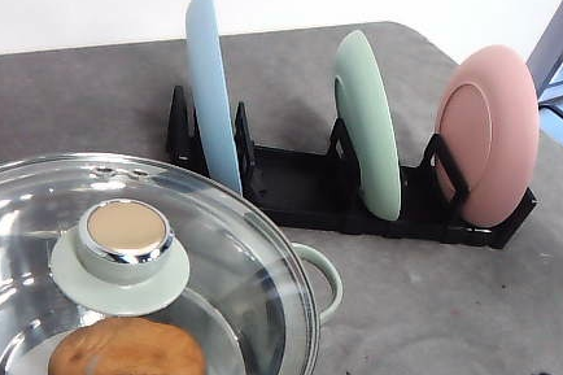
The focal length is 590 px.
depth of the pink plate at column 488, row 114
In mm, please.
Measured from the camera, the pink plate at column 488, row 114 is 599 millimetres away.

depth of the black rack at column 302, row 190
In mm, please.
Measured from the camera, the black rack at column 302, row 190 is 681 millimetres away.

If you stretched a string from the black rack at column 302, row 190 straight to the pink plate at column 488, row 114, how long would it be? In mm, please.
Between the black rack at column 302, row 190 and the pink plate at column 488, row 114, the distance is 218 millimetres.

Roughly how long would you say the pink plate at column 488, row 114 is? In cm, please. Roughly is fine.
The longest measurement of the pink plate at column 488, row 114 is around 17 centimetres.

